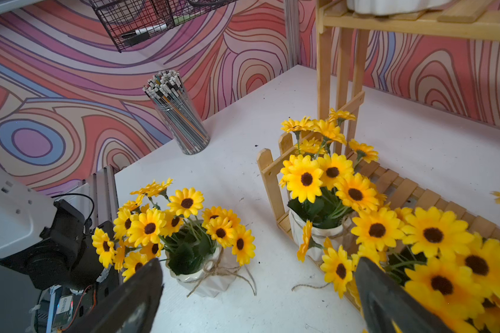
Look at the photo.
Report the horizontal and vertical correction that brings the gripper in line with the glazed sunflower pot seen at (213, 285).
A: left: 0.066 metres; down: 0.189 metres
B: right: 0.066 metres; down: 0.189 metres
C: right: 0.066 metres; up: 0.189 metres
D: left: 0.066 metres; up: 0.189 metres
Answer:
A
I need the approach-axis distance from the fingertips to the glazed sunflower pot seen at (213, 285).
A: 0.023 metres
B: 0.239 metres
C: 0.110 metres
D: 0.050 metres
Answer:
C
